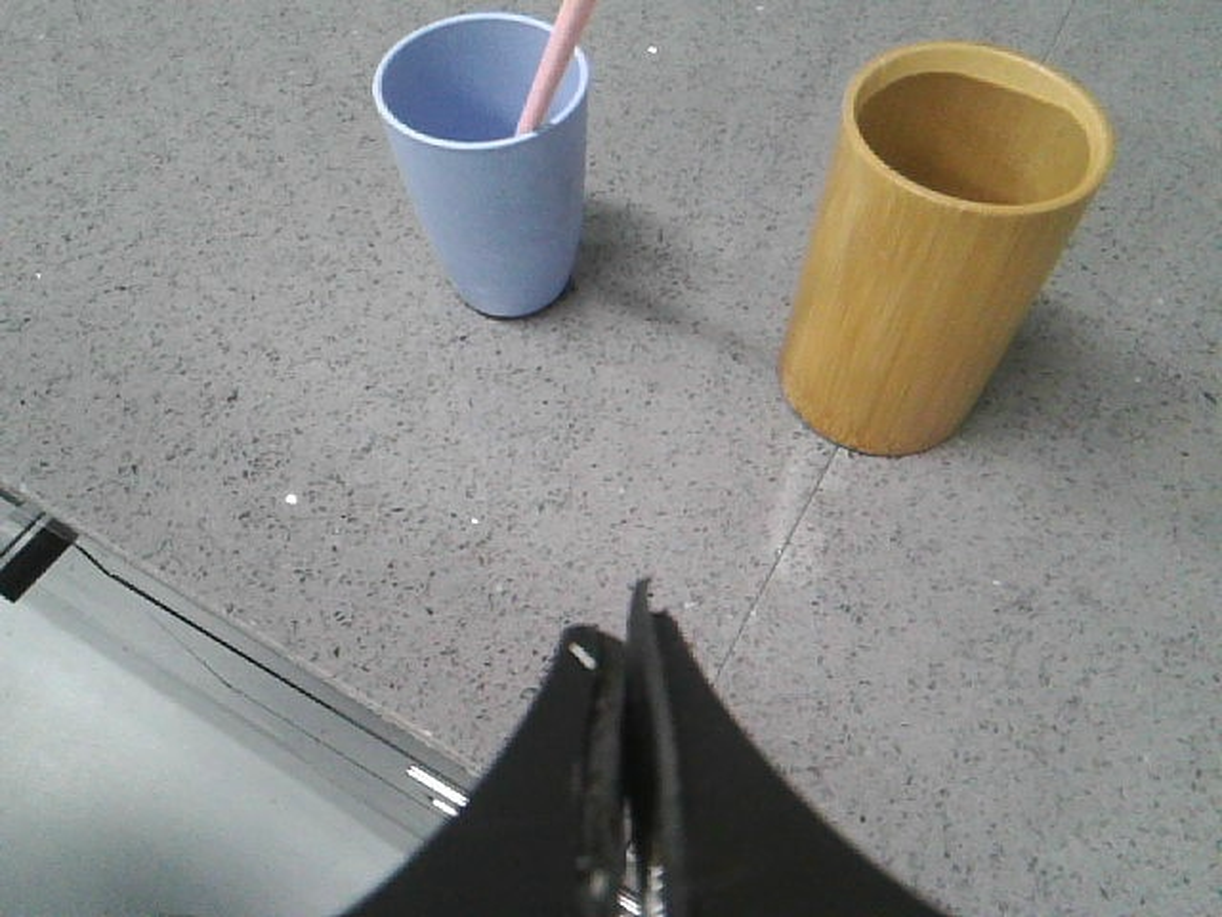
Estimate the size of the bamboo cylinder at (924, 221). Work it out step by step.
Physical span: about 14.8 cm
Endpoints: (809, 424), (1019, 56)
Apparent span = sqrt((1019 - 809)^2 + (424 - 56)^2) = 424 px
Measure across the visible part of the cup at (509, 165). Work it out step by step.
Physical span: about 7.0 cm
Endpoints: (398, 165), (585, 165)
Apparent span = 585 - 398 = 187 px
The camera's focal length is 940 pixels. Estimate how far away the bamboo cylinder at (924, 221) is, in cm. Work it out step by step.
Distance = focal length * physical span / apparent span = 940 * 14.8 / 424 = 32.8 cm
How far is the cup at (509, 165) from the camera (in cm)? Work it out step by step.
Distance = focal length * physical span / apparent span = 940 * 7.0 / 187 = 35.2 cm
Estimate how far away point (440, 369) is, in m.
0.405
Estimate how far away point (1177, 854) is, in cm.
29.5
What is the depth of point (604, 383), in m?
0.400
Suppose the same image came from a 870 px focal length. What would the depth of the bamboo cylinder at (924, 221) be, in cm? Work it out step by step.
Distance = focal length * physical span / apparent span = 870 * 14.8 / 424 = 30.4 cm
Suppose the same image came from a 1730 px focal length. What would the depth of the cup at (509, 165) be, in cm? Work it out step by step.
Distance = focal length * physical span / apparent span = 1730 * 7.0 / 187 = 64.8 cm
